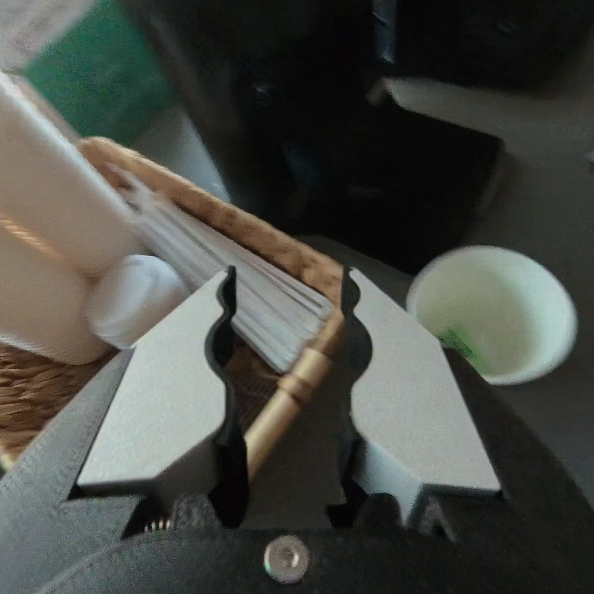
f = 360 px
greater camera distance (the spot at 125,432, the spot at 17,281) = The spot at 17,281
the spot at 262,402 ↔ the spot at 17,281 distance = 225 millimetres
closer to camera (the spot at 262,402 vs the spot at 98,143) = The spot at 262,402
